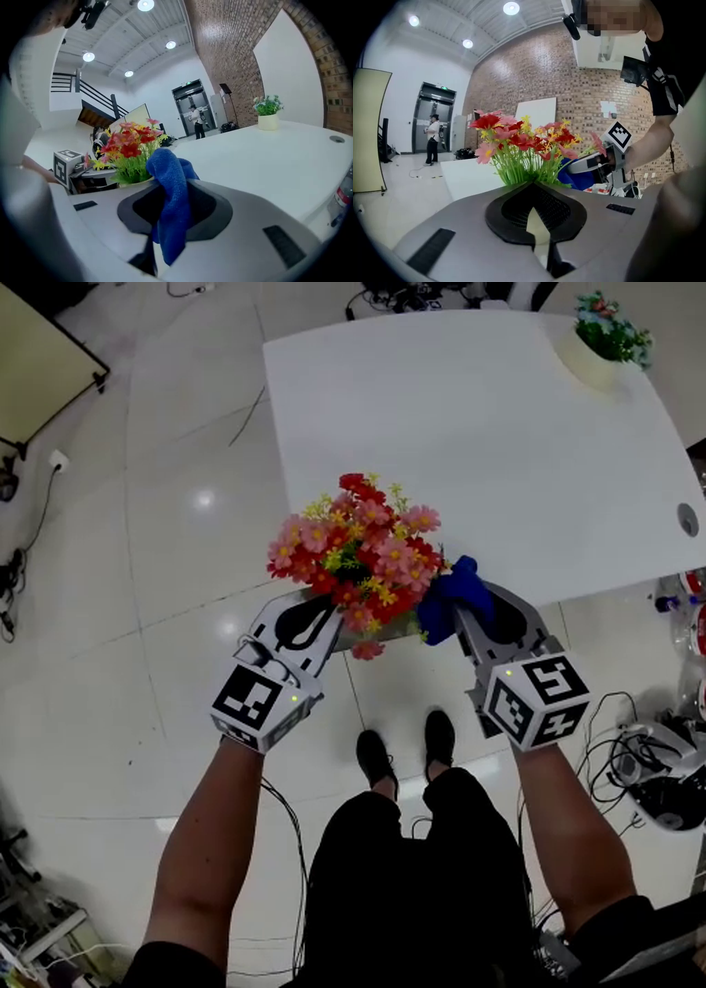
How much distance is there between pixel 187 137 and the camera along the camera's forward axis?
5164mm

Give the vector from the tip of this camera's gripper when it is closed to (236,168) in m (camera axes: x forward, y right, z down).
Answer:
(0.095, 0.177, 0.029)

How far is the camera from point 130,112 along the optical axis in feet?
7.551

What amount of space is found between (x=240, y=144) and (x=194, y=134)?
506.8 cm

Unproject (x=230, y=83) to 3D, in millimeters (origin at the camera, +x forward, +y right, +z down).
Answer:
(2064, 1683, -1794)

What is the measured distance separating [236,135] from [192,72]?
557.5 centimetres

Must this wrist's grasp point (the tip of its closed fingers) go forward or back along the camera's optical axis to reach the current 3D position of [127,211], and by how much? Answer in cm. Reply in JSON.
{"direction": "back", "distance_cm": 5.6}

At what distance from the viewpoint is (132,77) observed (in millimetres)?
4970

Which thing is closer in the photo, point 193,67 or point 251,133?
point 251,133

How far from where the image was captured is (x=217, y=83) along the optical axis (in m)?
3.149

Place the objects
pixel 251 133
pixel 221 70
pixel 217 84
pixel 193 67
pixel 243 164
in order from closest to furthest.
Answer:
pixel 243 164
pixel 251 133
pixel 221 70
pixel 217 84
pixel 193 67

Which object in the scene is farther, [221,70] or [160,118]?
[160,118]

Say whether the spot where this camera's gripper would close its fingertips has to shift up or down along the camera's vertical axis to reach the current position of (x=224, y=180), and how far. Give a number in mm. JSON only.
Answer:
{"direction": "down", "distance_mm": 50}

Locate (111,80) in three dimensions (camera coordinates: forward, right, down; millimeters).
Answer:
(3853, -4214, -3887)

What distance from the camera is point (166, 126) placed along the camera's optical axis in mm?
5413

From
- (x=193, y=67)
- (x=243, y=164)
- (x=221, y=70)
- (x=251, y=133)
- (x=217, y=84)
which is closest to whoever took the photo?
(x=243, y=164)

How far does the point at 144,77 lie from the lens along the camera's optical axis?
4809 mm

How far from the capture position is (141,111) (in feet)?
7.278

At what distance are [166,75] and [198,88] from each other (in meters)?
2.216

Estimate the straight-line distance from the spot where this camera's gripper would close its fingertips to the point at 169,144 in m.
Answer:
4.325

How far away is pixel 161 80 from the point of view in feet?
15.370

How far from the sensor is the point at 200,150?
1.422 ft

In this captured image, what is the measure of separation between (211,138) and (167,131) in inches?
198.89

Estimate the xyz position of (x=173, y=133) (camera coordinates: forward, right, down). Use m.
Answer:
(5.457, -0.228, -0.469)

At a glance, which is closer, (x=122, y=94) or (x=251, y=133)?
(x=251, y=133)

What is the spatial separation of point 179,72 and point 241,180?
236.35 inches

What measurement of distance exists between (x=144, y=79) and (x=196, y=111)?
4.672 m
